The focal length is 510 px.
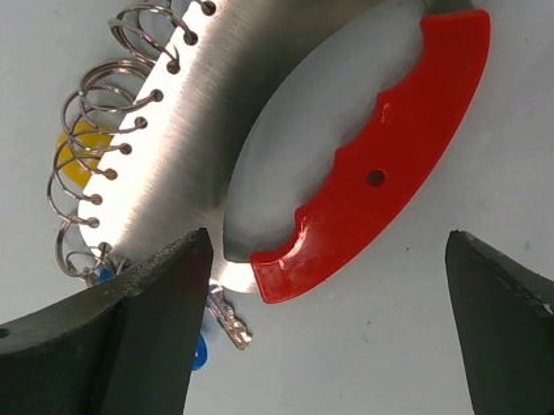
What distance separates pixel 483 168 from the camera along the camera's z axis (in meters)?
0.162

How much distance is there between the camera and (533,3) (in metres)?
0.141

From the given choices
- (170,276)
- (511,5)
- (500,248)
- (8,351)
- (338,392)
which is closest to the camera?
(8,351)

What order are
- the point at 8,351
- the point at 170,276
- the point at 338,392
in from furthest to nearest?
the point at 338,392, the point at 170,276, the point at 8,351

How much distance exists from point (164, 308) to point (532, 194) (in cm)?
12.3

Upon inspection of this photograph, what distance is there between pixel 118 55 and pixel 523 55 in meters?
0.125

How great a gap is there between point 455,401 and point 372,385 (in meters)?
0.034

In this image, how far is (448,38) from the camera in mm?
143

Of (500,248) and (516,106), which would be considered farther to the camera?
(500,248)

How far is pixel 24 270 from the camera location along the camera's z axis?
0.198 meters

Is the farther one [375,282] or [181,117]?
[375,282]

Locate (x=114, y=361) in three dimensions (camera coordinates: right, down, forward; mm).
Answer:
(-27, 25, 89)

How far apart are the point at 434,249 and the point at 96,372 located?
12.5 centimetres

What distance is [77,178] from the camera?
178 mm

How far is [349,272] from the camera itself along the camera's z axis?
18.4 centimetres

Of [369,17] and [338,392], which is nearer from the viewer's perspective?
[369,17]

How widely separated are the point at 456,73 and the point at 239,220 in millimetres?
87

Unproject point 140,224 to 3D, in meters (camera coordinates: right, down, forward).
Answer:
(-0.045, 0.006, 0.179)

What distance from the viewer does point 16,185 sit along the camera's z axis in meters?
0.184

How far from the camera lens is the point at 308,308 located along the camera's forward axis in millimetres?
192

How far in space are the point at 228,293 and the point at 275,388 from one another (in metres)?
0.047

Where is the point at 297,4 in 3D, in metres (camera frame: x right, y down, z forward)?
(0.006, -0.059, 0.147)

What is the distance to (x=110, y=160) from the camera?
6.64 inches
